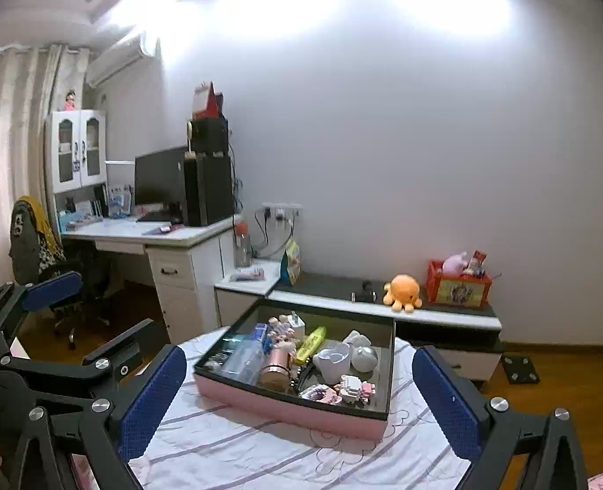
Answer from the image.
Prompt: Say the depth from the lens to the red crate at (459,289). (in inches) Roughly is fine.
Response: Somewhere near 44 in.

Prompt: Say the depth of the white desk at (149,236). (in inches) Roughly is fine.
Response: Somewhere near 47 in.

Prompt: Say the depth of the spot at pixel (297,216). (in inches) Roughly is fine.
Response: Somewhere near 59 in.

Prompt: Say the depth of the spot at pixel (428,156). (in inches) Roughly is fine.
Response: Somewhere near 47 in.

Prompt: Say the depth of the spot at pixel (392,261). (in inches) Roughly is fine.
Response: Somewhere near 55 in.

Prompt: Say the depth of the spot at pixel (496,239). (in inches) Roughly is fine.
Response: Somewhere near 47 in.

